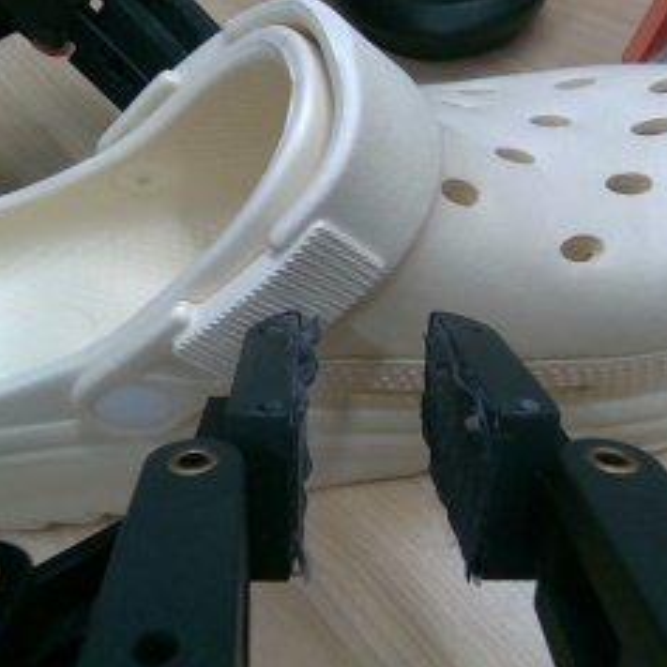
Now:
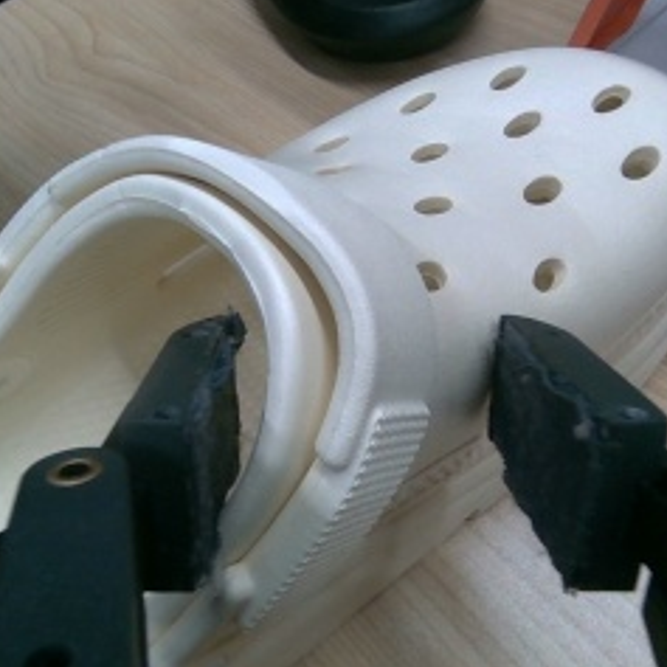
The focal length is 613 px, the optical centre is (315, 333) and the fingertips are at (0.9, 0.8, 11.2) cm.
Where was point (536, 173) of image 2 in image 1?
[632, 167]
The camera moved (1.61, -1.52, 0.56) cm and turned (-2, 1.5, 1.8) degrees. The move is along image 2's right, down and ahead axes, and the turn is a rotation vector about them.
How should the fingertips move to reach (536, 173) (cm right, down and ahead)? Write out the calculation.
In image 1: (632, 167)
Lens distortion: small
Corrected for the turn = (632, 167) rotated by (2, -1.5, -1.8) degrees = (609, 136)
Parallax in x = 609 - 536 = 73 px
Pixels from centre = 609 - 315 = 294 px
Depth = (focal length × move right - pixels from centre × move ahead) / parallax = (613 × 1.61 - 294 × 0.56) / 73 = (986.93 - 164.64) / 73 = 822.29 / 73 = 11.3 cm
Right of the camera = (x - centre x) × depth / focal length = (536 - 315) × 11.3 / 613 = 4.1 cm
Down from the camera = (y - centre y) × depth / focal length = (173 - 333) × 11.3 / 613 = -2.9 cm
From the fingertips = (right, down, depth) - fingertips = (4.1, -2.9, 11.3) - (0.9, 0.8, 11.2) = (3.2, -3.7, 0.1) cm
Is that point where the fingertips would close? no
